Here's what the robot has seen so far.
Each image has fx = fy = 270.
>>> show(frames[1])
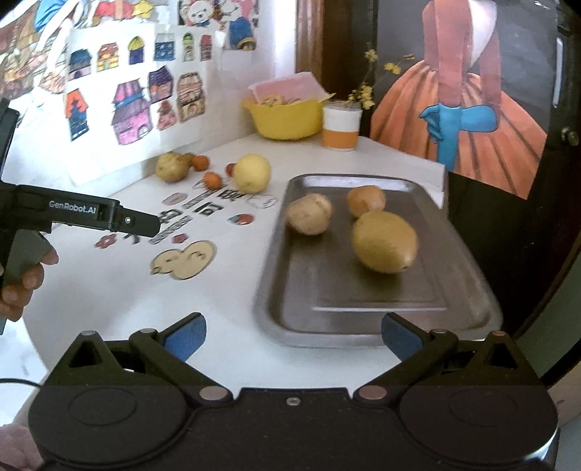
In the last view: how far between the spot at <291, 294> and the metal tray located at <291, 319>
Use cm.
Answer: 2.7 cm.
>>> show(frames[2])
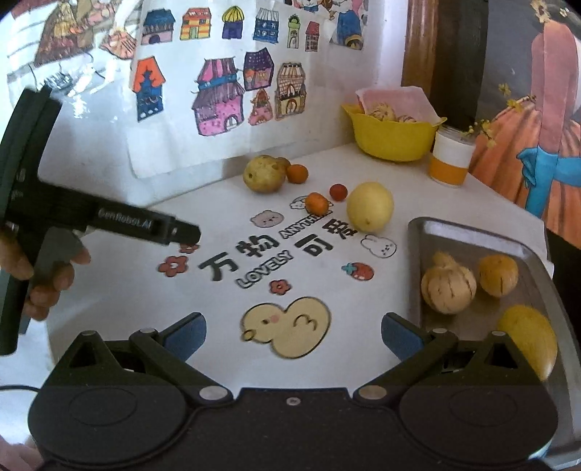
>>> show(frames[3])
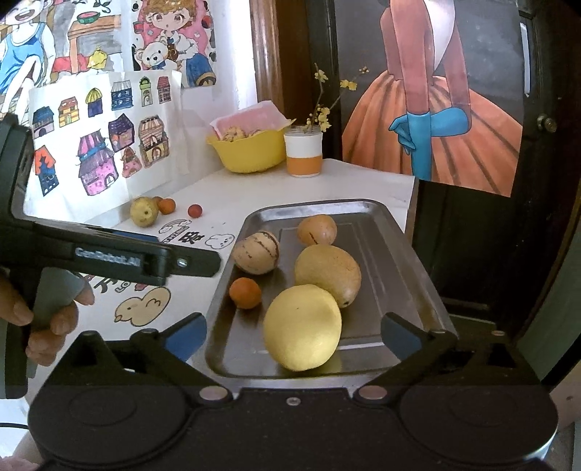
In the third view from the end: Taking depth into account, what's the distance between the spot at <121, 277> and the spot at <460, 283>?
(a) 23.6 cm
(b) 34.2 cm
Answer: b
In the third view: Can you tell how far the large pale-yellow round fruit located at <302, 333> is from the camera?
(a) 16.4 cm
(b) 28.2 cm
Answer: a
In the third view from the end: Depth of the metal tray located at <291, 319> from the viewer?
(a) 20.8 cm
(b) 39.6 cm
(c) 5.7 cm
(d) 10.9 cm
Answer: a
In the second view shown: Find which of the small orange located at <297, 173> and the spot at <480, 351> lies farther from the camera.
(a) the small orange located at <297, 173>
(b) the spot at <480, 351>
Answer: a
